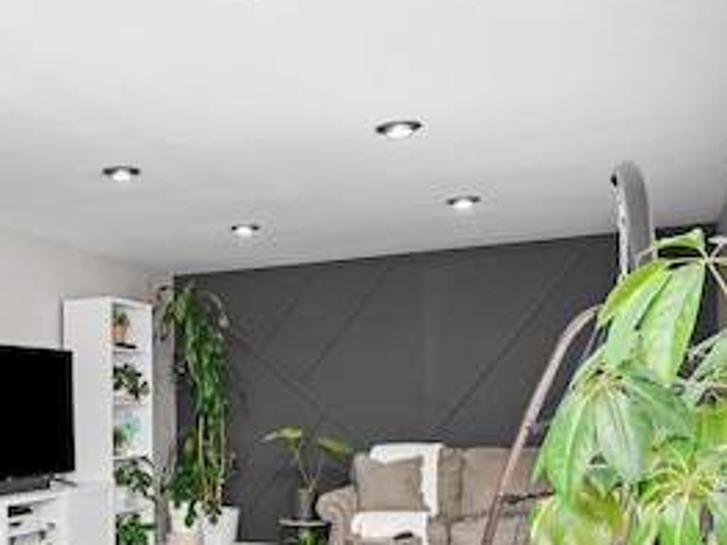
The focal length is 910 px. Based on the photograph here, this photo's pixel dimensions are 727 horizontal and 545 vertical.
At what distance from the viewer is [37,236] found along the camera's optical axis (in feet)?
18.3

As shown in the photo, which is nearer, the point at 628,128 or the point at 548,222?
the point at 628,128

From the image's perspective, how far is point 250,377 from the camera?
7178mm

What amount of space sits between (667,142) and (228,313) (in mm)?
3845

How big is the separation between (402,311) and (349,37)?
4.18 metres

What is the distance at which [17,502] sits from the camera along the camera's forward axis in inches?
185

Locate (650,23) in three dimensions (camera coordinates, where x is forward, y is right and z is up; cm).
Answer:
(305, 80, 71)

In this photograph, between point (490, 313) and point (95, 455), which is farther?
point (490, 313)

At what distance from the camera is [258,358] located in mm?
7182

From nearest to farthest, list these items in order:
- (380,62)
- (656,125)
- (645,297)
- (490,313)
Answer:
(645,297)
(380,62)
(656,125)
(490,313)

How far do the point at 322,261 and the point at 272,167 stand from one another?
2783 millimetres

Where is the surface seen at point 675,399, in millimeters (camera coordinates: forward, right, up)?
(1589, 485, -213)

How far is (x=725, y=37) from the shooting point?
3.20 m

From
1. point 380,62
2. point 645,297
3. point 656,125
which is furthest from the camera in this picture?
point 656,125

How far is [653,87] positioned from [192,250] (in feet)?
11.5

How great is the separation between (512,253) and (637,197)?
167 inches

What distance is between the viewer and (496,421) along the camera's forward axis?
22.0 feet

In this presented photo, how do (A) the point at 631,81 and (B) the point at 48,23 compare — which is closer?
(B) the point at 48,23

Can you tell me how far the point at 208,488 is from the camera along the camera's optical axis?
21.8 feet

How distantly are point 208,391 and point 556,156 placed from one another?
329 cm

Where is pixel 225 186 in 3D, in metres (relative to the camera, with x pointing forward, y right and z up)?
(4.60, -0.70, 0.42)

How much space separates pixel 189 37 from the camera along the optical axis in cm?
279

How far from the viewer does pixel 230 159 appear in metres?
4.11
